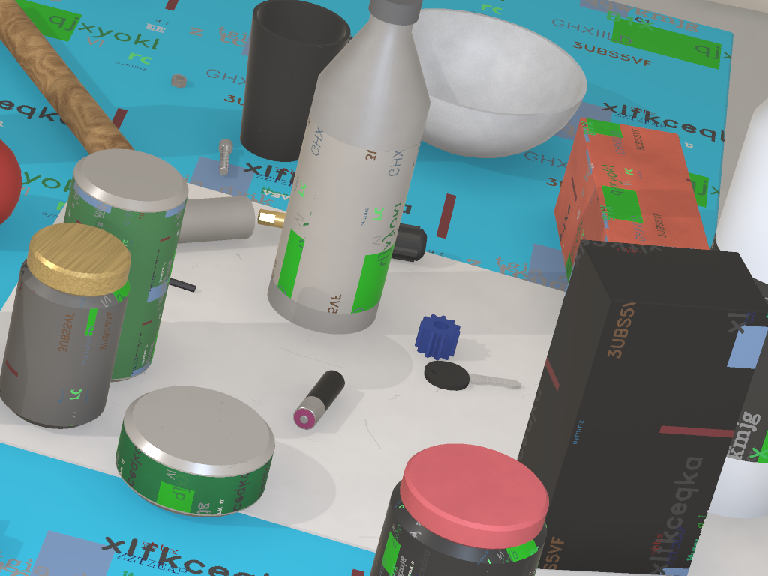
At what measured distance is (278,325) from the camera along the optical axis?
1959 millimetres

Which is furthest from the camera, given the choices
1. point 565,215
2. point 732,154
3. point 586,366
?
point 732,154

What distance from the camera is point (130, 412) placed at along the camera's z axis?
178.0cm

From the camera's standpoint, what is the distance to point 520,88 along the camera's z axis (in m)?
2.27

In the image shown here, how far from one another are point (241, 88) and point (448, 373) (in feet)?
1.17

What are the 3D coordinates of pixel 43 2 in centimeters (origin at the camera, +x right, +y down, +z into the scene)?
(-23.9, -20.0, 226.5)

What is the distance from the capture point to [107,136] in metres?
2.06

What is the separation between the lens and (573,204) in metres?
2.10

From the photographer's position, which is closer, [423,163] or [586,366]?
[586,366]

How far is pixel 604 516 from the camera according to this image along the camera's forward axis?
5.858 ft

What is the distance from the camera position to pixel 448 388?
6.357ft

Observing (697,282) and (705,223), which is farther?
(705,223)

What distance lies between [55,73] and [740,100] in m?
2.33

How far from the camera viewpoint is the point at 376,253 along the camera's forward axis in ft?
6.38

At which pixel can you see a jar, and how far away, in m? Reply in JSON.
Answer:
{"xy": [463, 516], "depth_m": 1.644}

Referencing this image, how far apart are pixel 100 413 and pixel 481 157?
464 mm

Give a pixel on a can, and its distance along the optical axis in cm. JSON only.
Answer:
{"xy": [195, 451], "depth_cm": 175.8}

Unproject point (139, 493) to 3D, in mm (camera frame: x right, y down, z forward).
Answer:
(-134, 112, 1766)

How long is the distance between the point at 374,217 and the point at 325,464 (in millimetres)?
169
